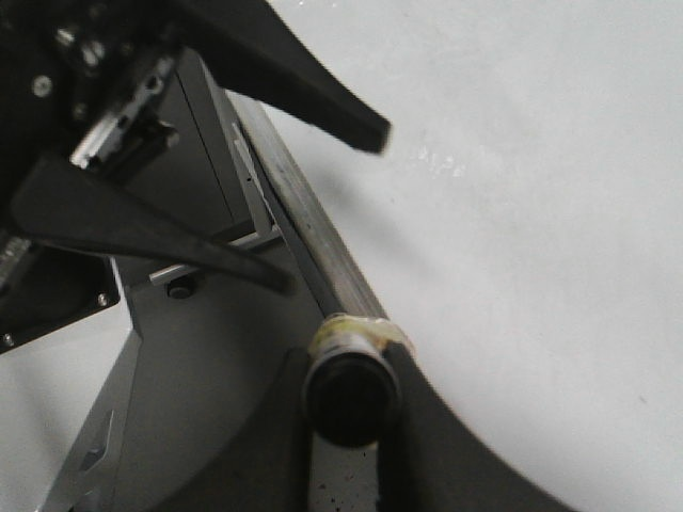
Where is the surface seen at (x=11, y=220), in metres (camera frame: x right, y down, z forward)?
(-0.093, -0.007, 0.146)

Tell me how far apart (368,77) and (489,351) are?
0.17 m

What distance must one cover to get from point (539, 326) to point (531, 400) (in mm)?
29

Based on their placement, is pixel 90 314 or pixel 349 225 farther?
pixel 90 314

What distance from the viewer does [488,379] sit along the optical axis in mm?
221

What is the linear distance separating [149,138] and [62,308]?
0.907ft

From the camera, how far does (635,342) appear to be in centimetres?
18.9

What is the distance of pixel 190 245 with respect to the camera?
0.16 metres

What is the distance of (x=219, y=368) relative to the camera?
48.73 inches

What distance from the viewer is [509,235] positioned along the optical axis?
0.23m

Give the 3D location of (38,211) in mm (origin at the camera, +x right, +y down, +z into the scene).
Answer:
(-85, -9, 146)

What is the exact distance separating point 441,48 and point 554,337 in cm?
15.9

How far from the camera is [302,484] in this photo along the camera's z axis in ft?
0.25

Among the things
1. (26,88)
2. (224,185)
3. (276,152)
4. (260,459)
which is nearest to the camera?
(260,459)

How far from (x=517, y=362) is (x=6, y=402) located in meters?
0.37

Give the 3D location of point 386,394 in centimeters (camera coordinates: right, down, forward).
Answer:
(0.7, 2.5, 8.8)

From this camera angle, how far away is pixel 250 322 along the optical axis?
124.5cm

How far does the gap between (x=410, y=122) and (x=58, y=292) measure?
11.17 inches

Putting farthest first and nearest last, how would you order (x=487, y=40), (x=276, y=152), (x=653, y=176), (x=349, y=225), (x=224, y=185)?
(x=224, y=185), (x=276, y=152), (x=349, y=225), (x=487, y=40), (x=653, y=176)

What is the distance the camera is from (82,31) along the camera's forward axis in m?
0.14

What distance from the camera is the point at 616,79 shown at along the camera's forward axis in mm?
213

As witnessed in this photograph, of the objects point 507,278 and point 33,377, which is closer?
point 507,278
